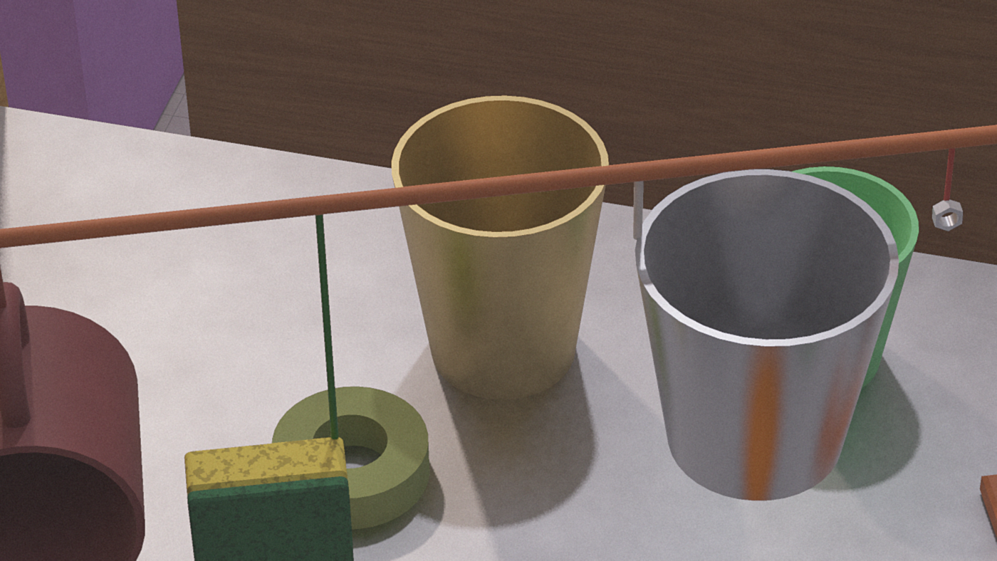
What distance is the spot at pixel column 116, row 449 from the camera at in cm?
108 cm
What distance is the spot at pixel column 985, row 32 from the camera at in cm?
169 cm
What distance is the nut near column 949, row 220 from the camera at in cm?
109 cm
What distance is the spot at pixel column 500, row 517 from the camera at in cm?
131 cm
